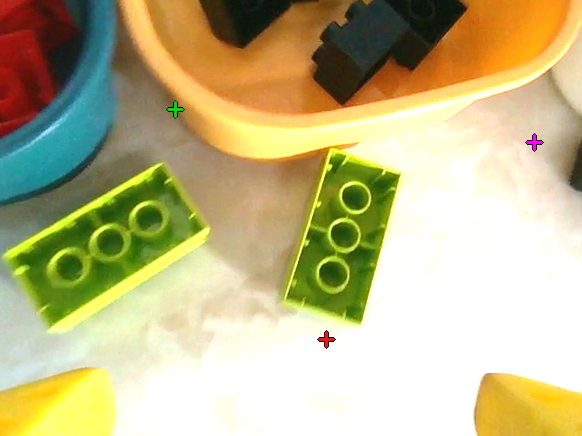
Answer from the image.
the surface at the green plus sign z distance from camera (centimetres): 20.0
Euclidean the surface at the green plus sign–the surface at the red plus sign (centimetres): 11.7
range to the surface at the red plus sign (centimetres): 18.8
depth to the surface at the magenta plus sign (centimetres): 22.6
